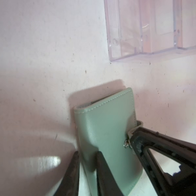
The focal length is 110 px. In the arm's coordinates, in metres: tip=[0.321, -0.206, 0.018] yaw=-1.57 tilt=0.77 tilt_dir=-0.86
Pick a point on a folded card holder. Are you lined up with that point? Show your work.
Folded card holder: pixel (108, 129)
Going straight down, the gripper lands at: (86, 159)
Gap right in the image: about 0.019 m
Gap up in the image: about 0.022 m
Image right, in the arm's axes = (cos(yaw), sin(yaw)) = (cos(-1.57), sin(-1.57)) = (0.001, -1.000)
Image up, in the arm's axes = (-sin(yaw), cos(yaw)) = (1.000, 0.001)
Move = gap right * image right + gap up * image up = 0.019 * (0.001, -1.000) + 0.022 * (1.000, 0.001) = (0.022, -0.019) m
Target = tip + move = (0.321, -0.206) + (0.022, -0.019) = (0.343, -0.225) m
Distance to move = sqrt(0.022^2 + (-0.019)^2) = 0.029 m
Lined up (within 0.02 m)? 0.029 >= 0.02, so no
